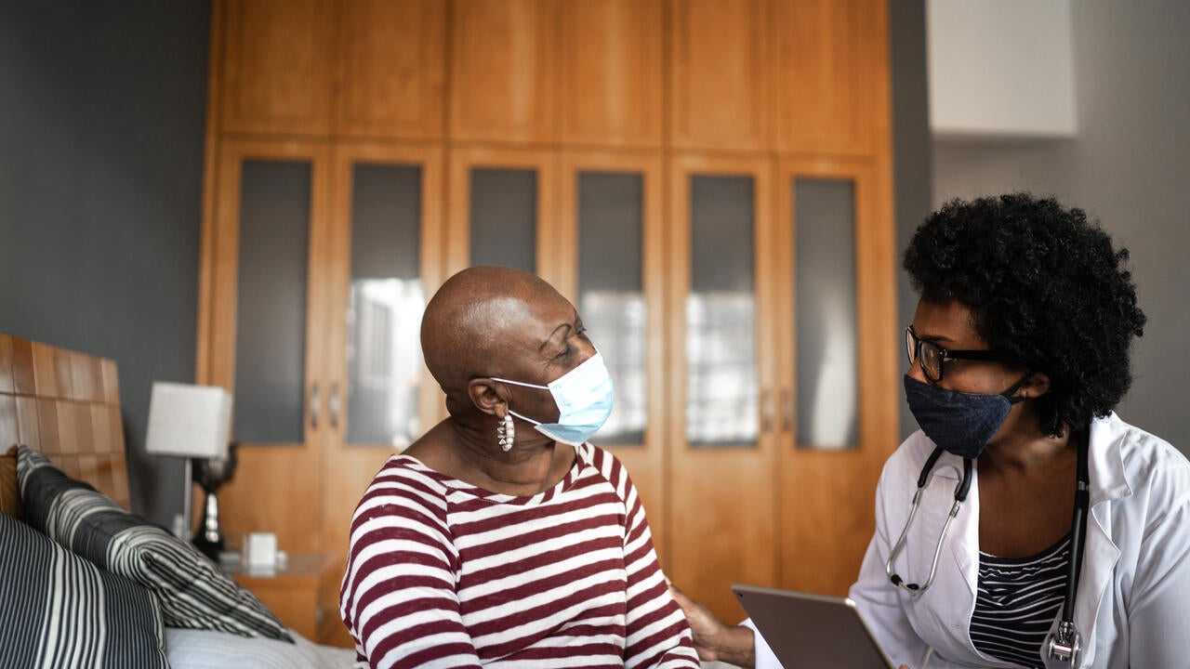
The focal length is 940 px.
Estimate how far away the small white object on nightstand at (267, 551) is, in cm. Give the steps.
Endpoints: (241, 555), (286, 554)
Physical size ≈ 13.8 cm
Size in the image = √((286 − 241)² + (555 − 554)²) = 45 px
Distance from the camera = focal length × physical size / size in the image = 940 × 13.8 / 45 = 288.3 cm
